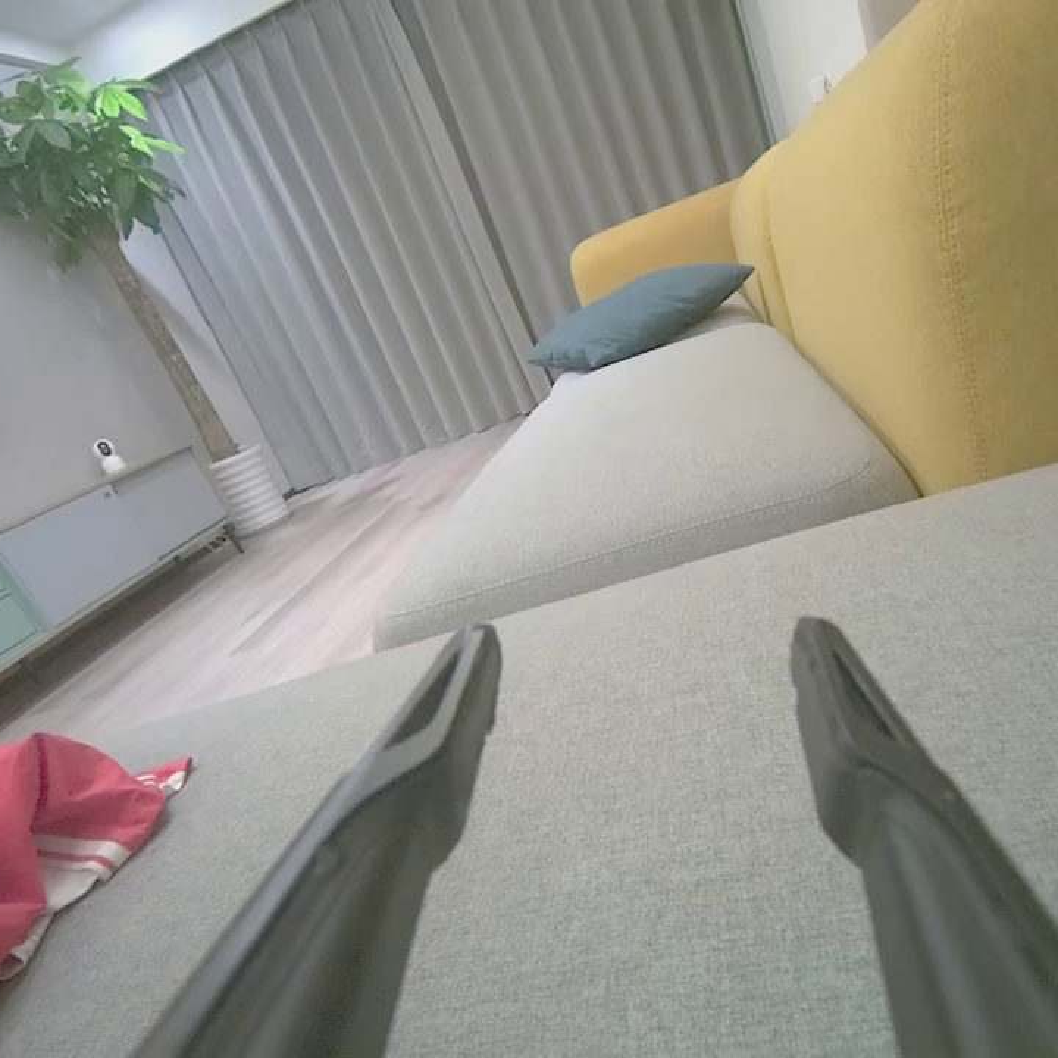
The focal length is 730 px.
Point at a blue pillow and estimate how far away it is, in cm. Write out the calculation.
Location: (625, 325)
Endpoints: (544, 367), (738, 264)
Span in the image = sqrt((738 - 544)^2 + (367 - 264)^2) = 220 px
Real span: about 53.2 cm
Depth = focal length * real span / span in the image = 730 * 53.2 / 220 = 176.5 cm
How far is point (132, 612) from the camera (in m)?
2.810
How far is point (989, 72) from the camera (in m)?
0.451
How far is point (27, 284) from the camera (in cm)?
282.2
